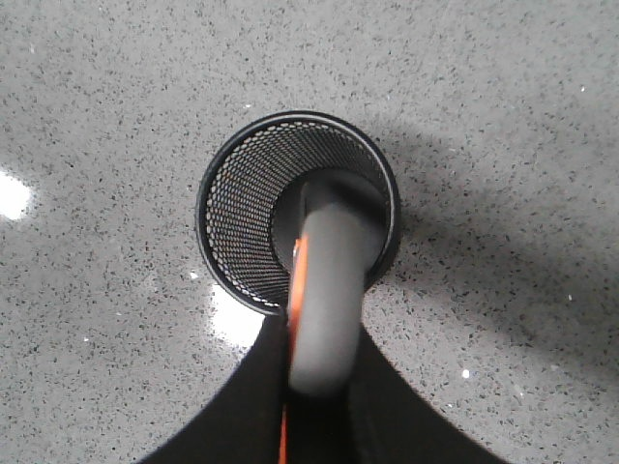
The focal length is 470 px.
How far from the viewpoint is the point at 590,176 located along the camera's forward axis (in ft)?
0.870

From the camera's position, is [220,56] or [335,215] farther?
[220,56]

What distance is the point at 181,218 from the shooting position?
0.316 m

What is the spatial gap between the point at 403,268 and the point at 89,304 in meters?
0.212

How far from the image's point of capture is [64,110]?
0.344 meters

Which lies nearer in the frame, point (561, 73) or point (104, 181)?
point (561, 73)

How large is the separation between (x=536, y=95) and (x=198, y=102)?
0.695ft

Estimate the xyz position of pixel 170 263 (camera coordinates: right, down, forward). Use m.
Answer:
(-0.094, 0.028, 0.315)

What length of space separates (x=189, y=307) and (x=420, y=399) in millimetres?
253

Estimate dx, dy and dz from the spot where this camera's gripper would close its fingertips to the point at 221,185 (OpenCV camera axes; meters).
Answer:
(-0.043, -0.049, 0.102)

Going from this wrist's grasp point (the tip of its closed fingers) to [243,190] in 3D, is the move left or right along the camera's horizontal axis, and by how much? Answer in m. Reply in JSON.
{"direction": "left", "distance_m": 0.036}

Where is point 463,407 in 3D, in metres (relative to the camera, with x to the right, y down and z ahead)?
(0.084, 0.104, 0.267)

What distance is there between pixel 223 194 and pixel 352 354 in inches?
6.13

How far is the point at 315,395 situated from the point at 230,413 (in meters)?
0.014

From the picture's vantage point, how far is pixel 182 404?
30.3 centimetres

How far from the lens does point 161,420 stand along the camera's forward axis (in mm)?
305

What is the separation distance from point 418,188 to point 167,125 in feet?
0.570

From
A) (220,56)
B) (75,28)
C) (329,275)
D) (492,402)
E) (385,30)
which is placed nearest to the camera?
(329,275)

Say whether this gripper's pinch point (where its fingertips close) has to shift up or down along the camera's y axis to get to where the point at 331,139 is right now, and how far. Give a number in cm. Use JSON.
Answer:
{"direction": "up", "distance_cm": 7.0}

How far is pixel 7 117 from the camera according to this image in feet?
1.162

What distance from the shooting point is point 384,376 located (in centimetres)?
8.4

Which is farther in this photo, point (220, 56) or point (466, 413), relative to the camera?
point (220, 56)

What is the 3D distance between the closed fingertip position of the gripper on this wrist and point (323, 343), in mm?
42

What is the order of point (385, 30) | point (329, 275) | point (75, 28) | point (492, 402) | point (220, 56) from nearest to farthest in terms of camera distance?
point (329, 275) < point (492, 402) < point (385, 30) < point (220, 56) < point (75, 28)

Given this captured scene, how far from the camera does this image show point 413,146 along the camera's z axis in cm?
28.8

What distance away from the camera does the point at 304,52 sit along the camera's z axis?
0.310 m

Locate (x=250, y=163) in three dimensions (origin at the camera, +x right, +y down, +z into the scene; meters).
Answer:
(-0.030, -0.028, 0.227)
